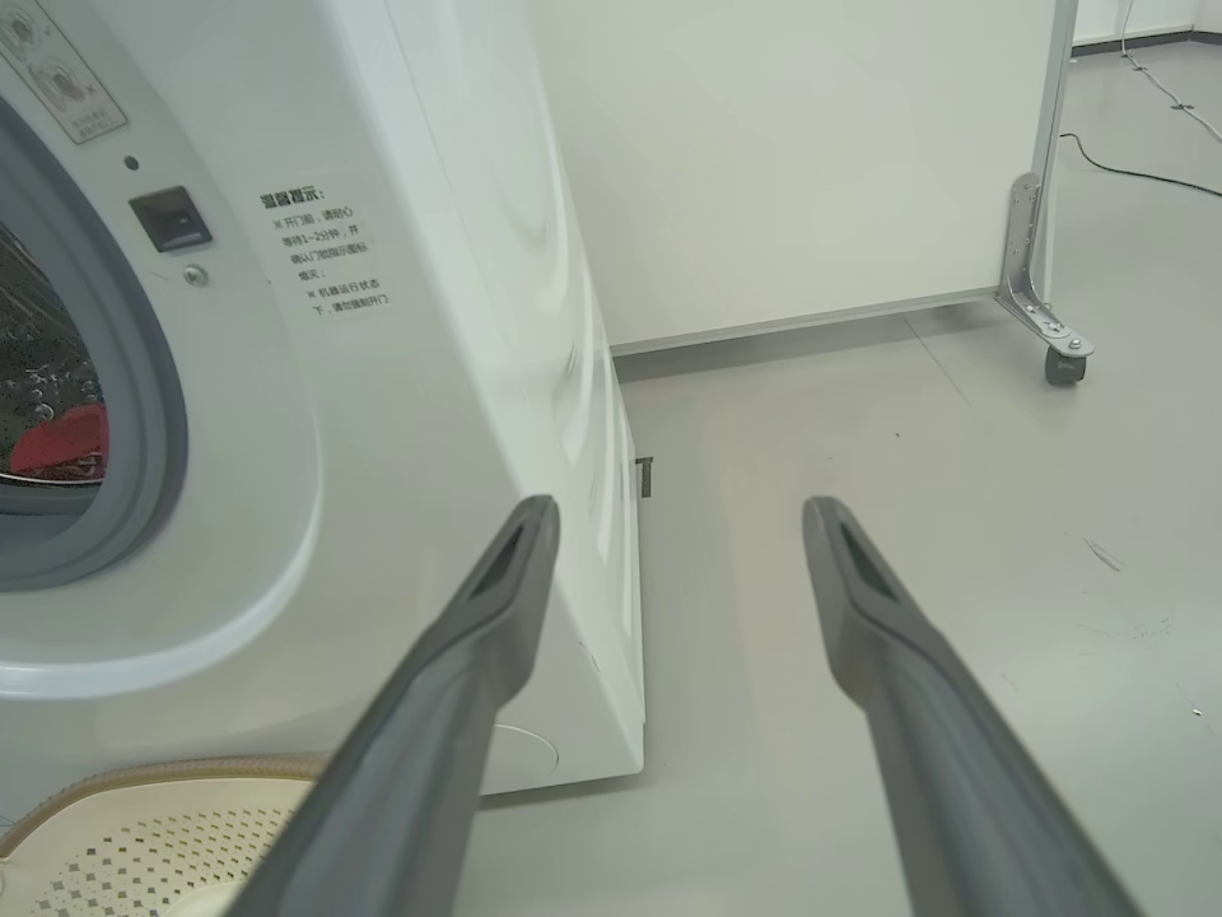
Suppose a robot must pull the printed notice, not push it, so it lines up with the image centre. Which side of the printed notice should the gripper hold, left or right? right
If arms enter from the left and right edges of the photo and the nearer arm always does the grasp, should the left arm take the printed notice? yes
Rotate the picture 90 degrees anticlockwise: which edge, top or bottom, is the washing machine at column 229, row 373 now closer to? bottom
